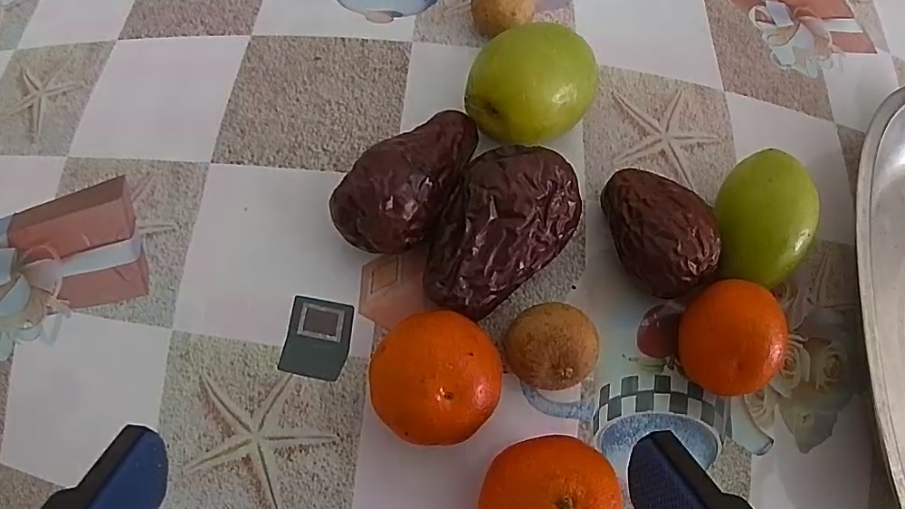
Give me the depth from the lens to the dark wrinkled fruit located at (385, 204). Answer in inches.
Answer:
5.8 inches
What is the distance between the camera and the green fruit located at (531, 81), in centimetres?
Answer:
15.5 centimetres
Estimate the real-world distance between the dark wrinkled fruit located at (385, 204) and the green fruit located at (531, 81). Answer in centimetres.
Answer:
5.8 centimetres
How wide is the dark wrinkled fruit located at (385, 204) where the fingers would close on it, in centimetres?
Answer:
2.7 centimetres
